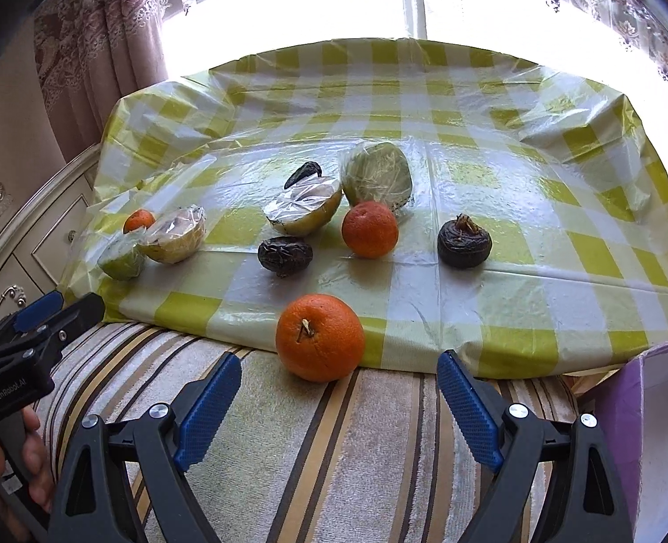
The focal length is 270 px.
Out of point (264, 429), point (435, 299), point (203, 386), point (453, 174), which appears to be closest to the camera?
point (203, 386)

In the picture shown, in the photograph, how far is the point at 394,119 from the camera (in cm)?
41.8

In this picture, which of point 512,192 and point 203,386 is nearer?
point 203,386

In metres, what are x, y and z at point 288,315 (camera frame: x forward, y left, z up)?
(0.127, 0.021, -0.021)

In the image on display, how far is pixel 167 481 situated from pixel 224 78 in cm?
75.6

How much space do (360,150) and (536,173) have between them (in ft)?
0.83

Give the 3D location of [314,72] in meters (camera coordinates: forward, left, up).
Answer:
(0.506, 0.047, 0.459)

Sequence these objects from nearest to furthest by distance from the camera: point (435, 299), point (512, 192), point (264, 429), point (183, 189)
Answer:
point (264, 429)
point (435, 299)
point (512, 192)
point (183, 189)

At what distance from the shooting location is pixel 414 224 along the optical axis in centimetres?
21.0

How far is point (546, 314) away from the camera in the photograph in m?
0.14

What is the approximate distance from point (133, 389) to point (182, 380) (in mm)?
36

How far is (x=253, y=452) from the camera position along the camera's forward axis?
3.85 inches

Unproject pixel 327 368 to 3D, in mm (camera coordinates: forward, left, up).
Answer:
(119, 3, -44)

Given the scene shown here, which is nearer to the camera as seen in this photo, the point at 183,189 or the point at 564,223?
the point at 564,223

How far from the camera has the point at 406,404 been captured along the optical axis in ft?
0.38

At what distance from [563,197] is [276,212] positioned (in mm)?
314

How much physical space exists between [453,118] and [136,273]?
0.52m

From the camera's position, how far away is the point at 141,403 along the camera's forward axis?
11.0cm

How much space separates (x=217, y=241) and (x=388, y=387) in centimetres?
18.8

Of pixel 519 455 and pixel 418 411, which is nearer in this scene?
pixel 519 455

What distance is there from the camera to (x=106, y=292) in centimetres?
20.6

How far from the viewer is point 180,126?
17.06 inches

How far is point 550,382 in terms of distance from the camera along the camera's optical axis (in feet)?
0.43
